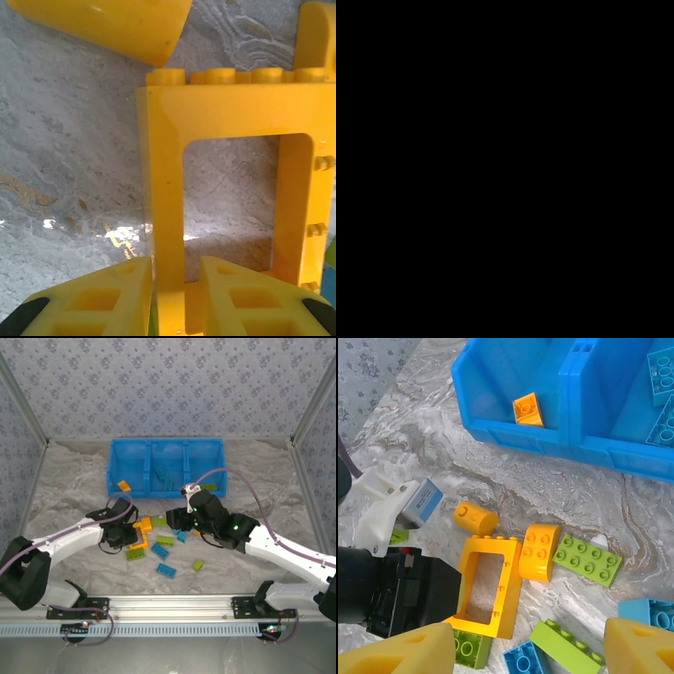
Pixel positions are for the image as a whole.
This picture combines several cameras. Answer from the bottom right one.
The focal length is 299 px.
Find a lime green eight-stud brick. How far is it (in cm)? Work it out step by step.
Location: (588, 559)
Endpoints: (558, 547), (615, 573)
Span in pixels = sqrt((615 - 558)^2 + (573 - 547)^2) = 63 px
Real span ≈ 6.3 cm
Depth = focal length * real span / span in pixels = 299 * 6.3 / 63 = 29.9 cm
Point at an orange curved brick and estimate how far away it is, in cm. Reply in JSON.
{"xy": [540, 552], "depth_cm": 30.6}
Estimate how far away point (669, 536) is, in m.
0.28
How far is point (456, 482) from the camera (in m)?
0.42
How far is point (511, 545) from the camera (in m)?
0.31
